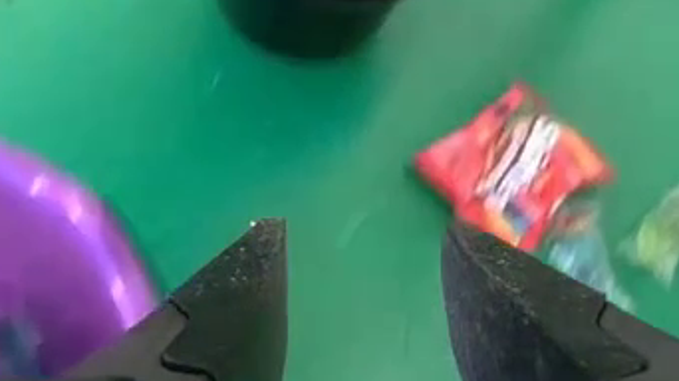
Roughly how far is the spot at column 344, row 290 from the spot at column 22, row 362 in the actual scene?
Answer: approx. 15.1 cm
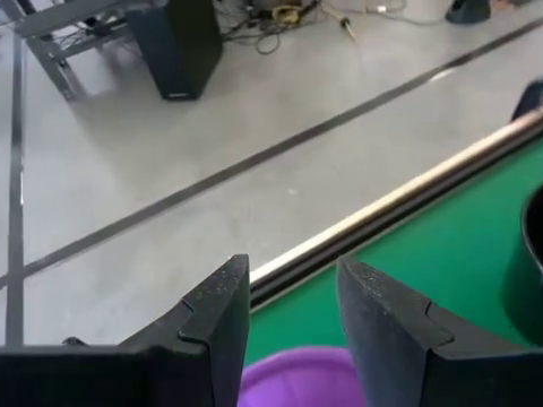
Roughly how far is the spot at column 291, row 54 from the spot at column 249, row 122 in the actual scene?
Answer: approx. 72.7 cm
